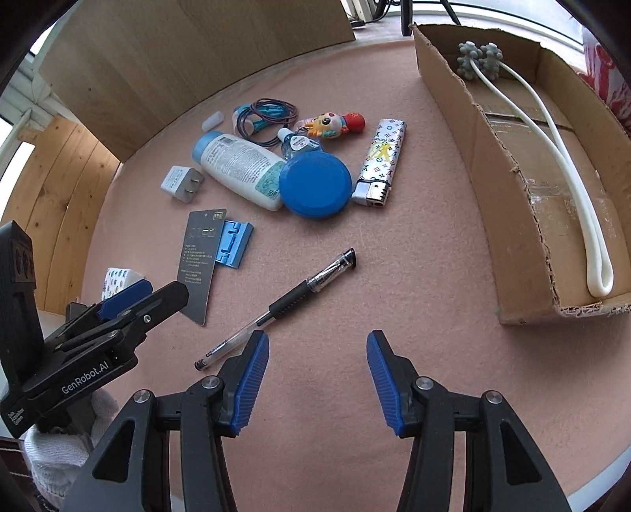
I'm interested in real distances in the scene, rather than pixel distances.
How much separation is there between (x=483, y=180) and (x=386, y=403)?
0.418 ft

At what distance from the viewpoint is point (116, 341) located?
0.270 feet

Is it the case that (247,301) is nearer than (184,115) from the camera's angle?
Yes

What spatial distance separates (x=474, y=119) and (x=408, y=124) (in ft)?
0.278

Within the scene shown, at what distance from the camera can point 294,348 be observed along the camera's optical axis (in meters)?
0.150

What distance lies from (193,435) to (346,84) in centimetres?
29.6

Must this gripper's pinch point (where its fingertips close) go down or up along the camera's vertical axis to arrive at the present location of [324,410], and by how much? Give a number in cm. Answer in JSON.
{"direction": "down", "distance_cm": 4.9}

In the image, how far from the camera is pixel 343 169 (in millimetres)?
155

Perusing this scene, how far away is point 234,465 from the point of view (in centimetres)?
14.0

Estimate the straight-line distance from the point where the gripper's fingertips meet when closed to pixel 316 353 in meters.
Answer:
0.020

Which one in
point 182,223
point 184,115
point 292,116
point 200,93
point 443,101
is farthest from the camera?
point 184,115

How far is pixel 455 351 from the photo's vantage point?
4.60 inches

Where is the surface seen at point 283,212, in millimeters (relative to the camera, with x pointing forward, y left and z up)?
(181, 25, 47)

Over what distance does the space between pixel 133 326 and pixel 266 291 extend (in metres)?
0.093

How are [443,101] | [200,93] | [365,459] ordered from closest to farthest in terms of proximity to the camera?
[365,459] < [443,101] < [200,93]

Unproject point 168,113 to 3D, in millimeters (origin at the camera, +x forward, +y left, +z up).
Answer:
(321, 280, 302)

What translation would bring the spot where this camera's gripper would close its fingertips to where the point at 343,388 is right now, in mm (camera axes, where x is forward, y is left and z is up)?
(4, -15, -33)

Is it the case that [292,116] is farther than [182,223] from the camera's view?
No

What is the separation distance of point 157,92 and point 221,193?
0.322 meters

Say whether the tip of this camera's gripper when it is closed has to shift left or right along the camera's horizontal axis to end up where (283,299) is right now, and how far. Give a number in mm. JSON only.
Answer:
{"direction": "left", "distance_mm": 22}

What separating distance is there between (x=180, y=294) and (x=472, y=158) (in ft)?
0.695

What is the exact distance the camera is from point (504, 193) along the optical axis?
84mm

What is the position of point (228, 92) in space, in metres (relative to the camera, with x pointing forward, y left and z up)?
(0.290, 0.140, 0.288)

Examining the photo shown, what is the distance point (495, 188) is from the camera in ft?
0.305

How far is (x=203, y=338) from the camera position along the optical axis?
0.581ft

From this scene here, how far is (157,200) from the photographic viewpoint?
0.856 feet
